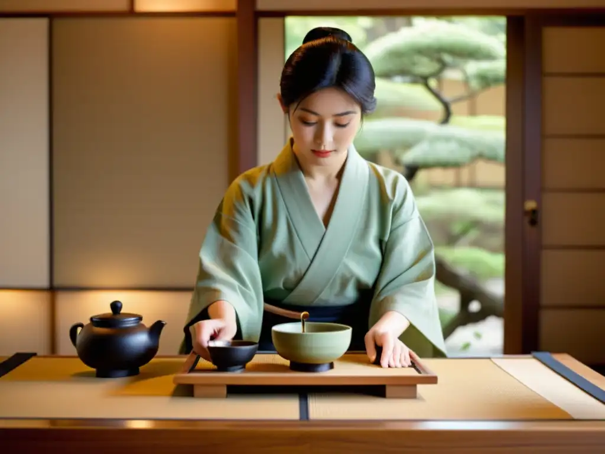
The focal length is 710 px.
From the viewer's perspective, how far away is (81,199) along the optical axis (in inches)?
180

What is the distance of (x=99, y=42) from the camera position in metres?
4.49

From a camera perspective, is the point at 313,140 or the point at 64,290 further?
the point at 64,290

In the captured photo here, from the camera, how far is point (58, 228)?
458cm

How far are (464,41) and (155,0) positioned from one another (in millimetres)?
2054

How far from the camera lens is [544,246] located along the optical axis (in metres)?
4.46

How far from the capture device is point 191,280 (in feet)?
14.9

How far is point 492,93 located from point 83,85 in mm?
2707

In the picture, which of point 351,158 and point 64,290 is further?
point 64,290

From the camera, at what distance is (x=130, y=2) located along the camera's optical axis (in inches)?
175

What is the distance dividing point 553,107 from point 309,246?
290cm

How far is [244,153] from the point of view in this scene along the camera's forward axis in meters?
4.36

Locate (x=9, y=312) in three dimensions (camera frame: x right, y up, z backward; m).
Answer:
(-1.88, -0.55, -4.60)

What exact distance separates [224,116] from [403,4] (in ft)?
4.21

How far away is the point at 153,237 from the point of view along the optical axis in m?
4.55

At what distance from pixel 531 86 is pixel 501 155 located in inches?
22.4

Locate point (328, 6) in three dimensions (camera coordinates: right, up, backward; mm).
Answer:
(158, 1326, -4297)

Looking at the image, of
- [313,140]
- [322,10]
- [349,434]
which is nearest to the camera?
[349,434]

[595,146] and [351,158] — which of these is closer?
[351,158]

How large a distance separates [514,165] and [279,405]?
3.42 metres

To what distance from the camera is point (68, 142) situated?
4.56 m

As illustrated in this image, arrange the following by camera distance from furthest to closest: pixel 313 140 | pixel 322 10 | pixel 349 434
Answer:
pixel 322 10, pixel 313 140, pixel 349 434

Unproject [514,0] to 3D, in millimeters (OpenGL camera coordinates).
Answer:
(1268, 1353, -4281)
